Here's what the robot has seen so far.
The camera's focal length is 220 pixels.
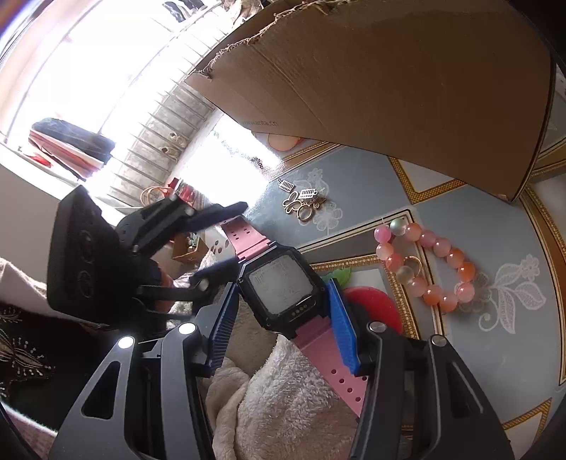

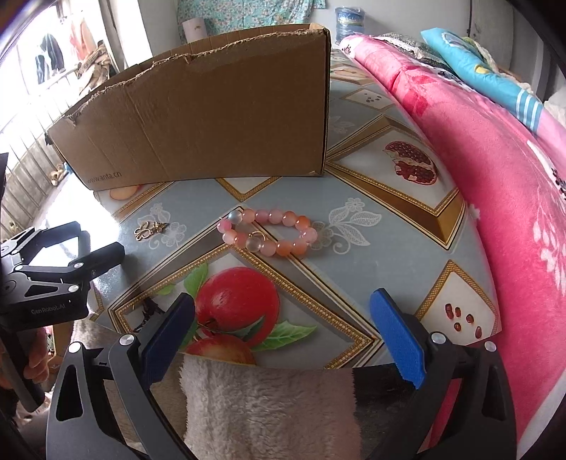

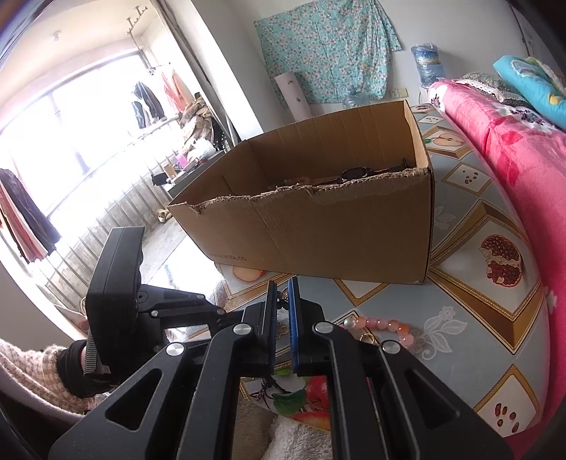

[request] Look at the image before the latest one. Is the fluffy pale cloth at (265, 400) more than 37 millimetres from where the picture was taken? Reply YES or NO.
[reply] YES
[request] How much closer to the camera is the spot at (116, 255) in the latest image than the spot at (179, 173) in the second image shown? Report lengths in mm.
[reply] 79 millimetres
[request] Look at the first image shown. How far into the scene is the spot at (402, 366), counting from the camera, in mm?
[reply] 54 millimetres
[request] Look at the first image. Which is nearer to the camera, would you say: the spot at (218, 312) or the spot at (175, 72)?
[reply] The spot at (218, 312)
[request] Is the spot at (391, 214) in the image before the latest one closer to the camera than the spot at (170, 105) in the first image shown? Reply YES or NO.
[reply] YES
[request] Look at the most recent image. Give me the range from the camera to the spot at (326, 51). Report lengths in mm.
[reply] 1469 millimetres
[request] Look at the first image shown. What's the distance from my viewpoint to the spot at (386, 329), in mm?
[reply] 73 millimetres
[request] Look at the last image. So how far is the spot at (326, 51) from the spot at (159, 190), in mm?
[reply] 2390 millimetres
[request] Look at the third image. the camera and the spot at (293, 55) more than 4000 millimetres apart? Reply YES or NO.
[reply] NO
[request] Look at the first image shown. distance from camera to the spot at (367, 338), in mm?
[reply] 73 millimetres
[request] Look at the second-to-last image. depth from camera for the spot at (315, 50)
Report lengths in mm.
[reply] 86 millimetres
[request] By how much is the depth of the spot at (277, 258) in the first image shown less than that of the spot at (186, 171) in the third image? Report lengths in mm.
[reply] 1417 millimetres
